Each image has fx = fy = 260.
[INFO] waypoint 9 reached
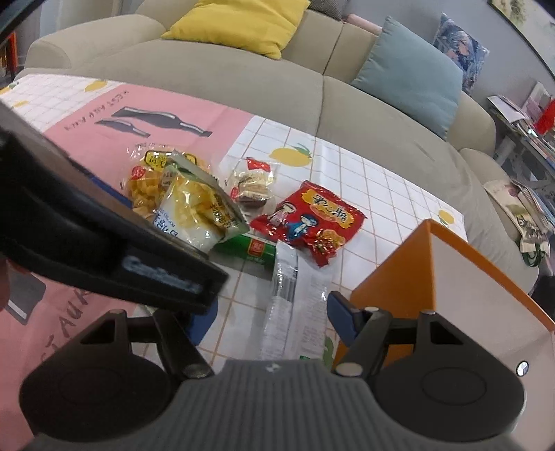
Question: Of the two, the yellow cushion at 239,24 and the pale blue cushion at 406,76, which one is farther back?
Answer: It's the pale blue cushion.

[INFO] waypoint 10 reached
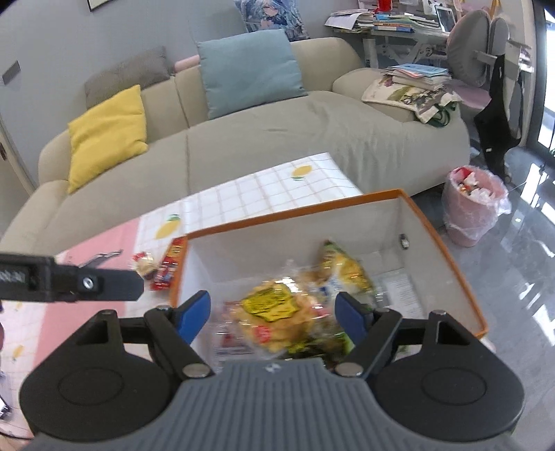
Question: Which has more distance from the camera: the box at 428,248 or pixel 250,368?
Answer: My answer is the box at 428,248.

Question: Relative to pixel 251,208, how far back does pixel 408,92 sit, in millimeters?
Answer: My estimate is 229 millimeters.

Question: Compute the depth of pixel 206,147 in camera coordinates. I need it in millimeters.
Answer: That's 824 millimeters.

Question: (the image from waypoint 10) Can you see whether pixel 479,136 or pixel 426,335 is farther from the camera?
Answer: Pixel 479,136, by depth.

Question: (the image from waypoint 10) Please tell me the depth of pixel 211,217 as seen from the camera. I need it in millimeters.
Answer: The depth is 541 millimeters.

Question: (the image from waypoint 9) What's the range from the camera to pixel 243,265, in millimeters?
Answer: About 234 millimeters from the camera.

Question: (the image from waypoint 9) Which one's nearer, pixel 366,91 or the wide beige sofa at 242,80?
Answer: Pretty sure it's the wide beige sofa at 242,80.

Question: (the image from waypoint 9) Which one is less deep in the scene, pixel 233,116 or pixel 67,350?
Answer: Pixel 67,350.

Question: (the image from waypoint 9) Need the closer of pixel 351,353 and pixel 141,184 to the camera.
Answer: That would be pixel 351,353.

